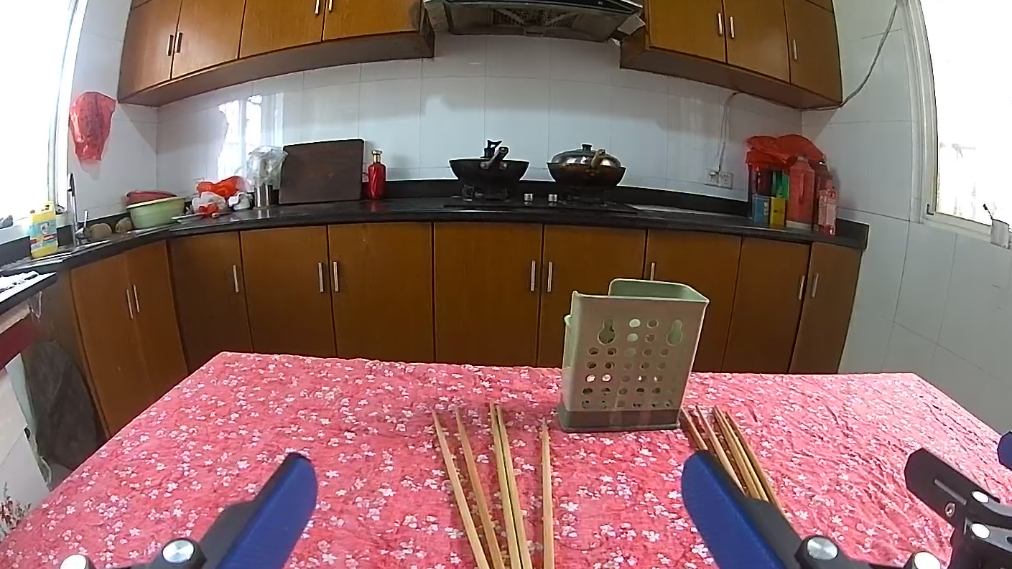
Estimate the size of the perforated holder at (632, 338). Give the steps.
Physical span: about 15.2 cm
Edge pixels: (628, 429), (638, 279)
Span in pixels = sqrt((638 - 628)^2 + (429 - 279)^2) = 150 px
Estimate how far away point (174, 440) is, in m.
0.350
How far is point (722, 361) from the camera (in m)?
1.665
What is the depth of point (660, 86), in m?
1.782
